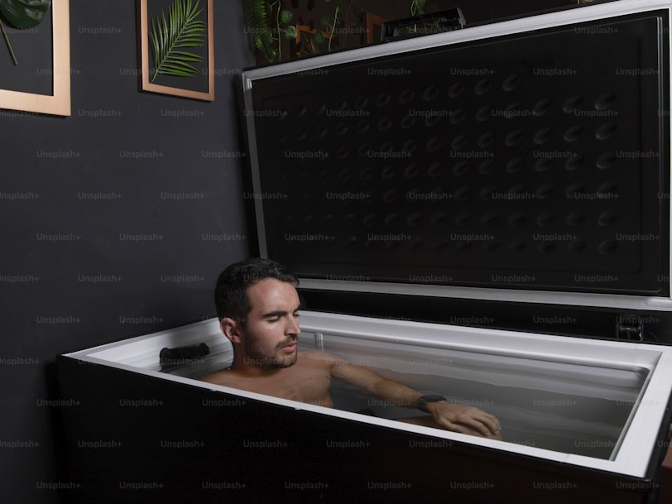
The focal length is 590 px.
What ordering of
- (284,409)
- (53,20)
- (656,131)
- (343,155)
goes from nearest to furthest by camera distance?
(284,409), (656,131), (53,20), (343,155)

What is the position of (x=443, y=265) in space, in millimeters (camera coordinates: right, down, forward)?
(323, 40, 1775)

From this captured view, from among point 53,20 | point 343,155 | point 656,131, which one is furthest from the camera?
point 343,155

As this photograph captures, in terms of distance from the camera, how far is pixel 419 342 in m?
1.75

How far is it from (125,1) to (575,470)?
176 cm

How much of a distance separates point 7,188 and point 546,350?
4.84 feet

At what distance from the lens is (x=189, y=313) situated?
2.08 meters

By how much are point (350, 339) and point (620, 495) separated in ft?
3.92

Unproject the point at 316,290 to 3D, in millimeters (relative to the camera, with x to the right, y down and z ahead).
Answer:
(-69, 138, 2100)

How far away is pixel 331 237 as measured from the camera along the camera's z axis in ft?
6.53

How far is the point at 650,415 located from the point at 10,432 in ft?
5.02

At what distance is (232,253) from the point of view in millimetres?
2235

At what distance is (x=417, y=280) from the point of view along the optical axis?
72.4 inches

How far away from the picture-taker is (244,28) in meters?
2.24

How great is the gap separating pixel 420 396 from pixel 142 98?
4.09 feet

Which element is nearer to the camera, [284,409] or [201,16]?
[284,409]

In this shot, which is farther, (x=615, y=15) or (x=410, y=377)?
(x=410, y=377)

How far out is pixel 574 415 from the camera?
4.72 ft

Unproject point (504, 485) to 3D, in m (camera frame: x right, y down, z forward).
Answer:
(0.24, 0.34, 0.85)

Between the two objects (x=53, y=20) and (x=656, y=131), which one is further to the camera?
(x=53, y=20)

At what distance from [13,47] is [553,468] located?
1.57m

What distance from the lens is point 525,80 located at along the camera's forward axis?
151 cm

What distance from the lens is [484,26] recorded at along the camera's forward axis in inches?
60.8
